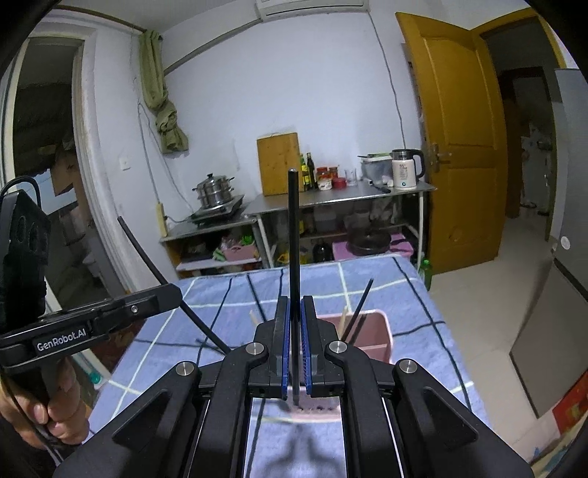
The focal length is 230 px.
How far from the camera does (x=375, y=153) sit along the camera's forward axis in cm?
134.9

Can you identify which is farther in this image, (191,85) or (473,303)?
(191,85)

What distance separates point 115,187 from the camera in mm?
1009

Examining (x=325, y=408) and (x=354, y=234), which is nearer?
(x=325, y=408)

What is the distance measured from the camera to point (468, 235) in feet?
4.36

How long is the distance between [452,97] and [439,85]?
119 mm

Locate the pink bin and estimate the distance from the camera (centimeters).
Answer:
(382,331), 26.3 centimeters

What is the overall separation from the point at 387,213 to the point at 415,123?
2.483ft

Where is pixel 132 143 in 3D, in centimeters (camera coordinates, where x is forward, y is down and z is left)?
(111.2, -68.9, 106.2)

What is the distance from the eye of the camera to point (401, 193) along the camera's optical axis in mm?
1148

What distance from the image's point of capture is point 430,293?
1.33m

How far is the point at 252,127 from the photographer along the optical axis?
149.7 centimetres

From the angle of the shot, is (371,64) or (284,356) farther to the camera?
(371,64)

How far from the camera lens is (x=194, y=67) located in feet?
4.14

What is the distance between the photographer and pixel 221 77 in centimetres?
131.6

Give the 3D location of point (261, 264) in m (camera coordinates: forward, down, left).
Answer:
(1.454, 0.109, 0.198)

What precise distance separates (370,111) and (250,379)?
1756 millimetres

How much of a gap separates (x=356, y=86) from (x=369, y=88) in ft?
0.31
